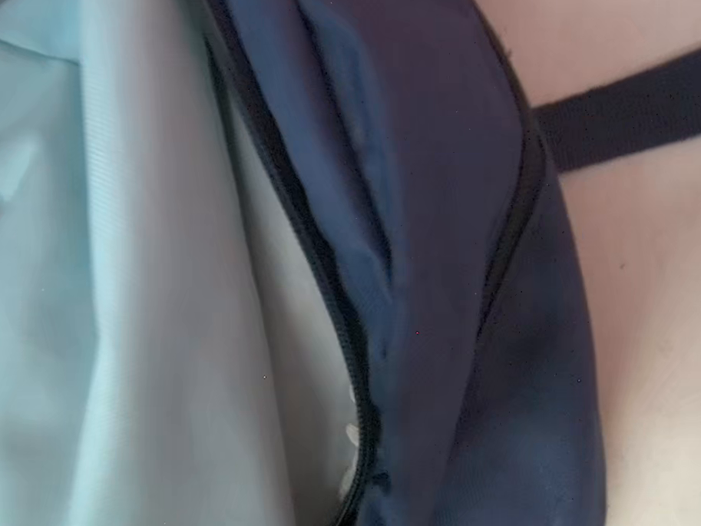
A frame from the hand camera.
1. The spot at (666, 213) is how far from the camera?
18.4 cm.
2. Along the viewing direction, how far away is the spot at (163, 25)?
Estimated at 13.7 cm.
3. Which object, the spot at (575, 225) or the spot at (42, 286), has more distance to the camera?
That's the spot at (575, 225).
4. Compare the spot at (654, 246) with the spot at (345, 259): which one is closer to the camera?
The spot at (345, 259), it seems.
5. What's the camera's distance to the spot at (163, 115)?
It's roughly 13.4 cm from the lens.
6. What distance separates the spot at (345, 259) from the spot at (654, 246)?
approx 12.0 cm
7. Give the 3D distance separating the spot at (575, 225) and the spot at (666, 213).
I'd say 2.8 cm.
